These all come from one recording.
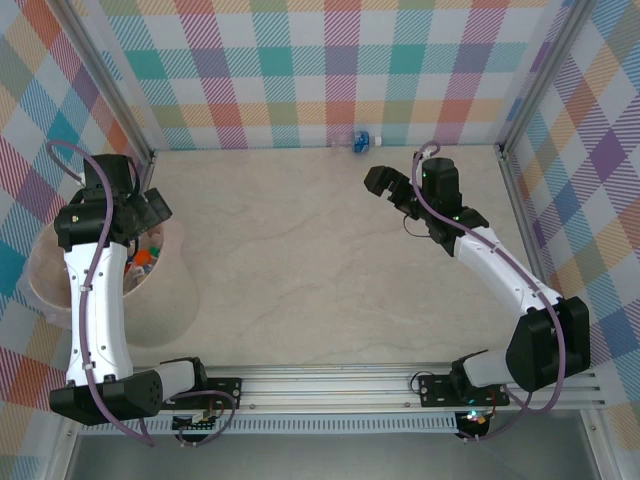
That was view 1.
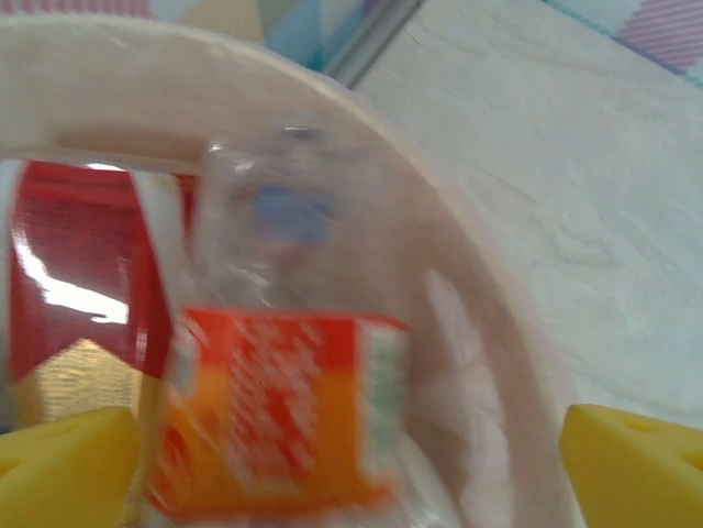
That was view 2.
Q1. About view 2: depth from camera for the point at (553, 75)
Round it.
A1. about 47 cm

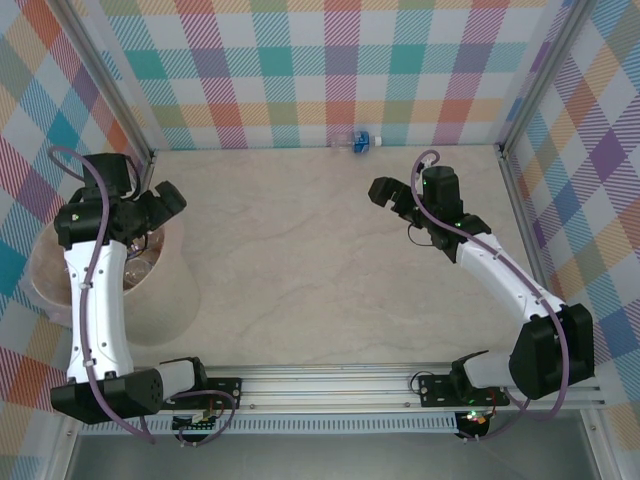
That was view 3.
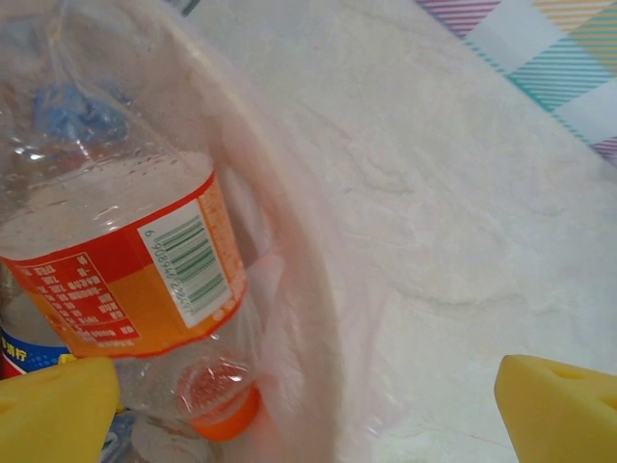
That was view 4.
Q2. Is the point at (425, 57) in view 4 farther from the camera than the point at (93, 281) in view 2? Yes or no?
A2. yes

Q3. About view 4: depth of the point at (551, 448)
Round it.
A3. about 7 cm

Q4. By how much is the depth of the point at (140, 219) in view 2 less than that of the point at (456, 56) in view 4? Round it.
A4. 37 cm

